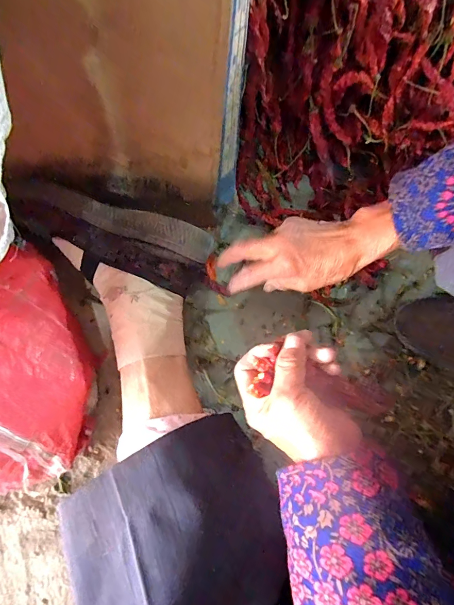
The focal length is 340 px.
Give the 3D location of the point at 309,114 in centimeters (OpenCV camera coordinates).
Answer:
(9.5, -21.7, 38.9)

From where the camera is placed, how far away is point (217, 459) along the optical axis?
0.27m

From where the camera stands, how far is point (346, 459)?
21.9 cm

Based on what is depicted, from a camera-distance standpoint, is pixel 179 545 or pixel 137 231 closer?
pixel 179 545

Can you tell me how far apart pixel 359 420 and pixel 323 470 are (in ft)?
0.52

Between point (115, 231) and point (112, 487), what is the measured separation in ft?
0.73

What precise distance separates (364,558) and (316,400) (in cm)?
9.4

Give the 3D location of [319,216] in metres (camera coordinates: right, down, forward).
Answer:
(0.122, -0.114, 0.444)

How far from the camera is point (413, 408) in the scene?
13.85 inches

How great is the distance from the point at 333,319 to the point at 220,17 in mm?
300

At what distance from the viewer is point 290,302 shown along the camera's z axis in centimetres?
39.9

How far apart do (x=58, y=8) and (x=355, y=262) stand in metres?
0.30

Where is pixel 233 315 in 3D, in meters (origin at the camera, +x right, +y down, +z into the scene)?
(0.008, 0.015, 0.388)

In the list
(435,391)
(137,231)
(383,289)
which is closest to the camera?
(137,231)

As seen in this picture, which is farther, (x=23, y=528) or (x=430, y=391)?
(x=430, y=391)

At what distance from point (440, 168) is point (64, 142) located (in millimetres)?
342

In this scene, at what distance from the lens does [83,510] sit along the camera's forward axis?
256 millimetres

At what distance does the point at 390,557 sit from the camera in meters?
0.20

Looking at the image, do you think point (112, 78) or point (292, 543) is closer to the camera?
point (292, 543)

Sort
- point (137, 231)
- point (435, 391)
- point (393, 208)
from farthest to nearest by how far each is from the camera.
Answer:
point (435, 391), point (137, 231), point (393, 208)

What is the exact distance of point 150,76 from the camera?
0.28m

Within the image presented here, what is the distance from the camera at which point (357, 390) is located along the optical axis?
36.7 centimetres

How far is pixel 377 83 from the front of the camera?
373 mm
